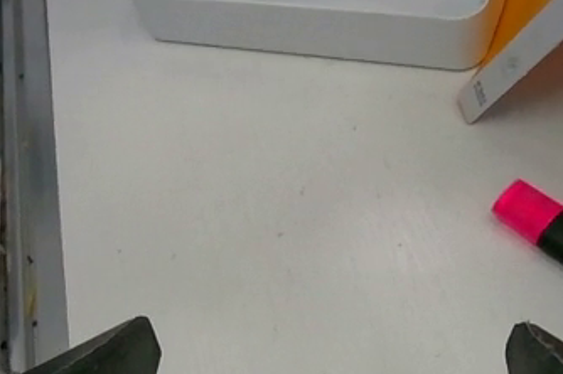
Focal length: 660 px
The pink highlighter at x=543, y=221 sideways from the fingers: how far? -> right by 4.0 inches
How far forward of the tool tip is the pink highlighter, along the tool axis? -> 6.1 inches
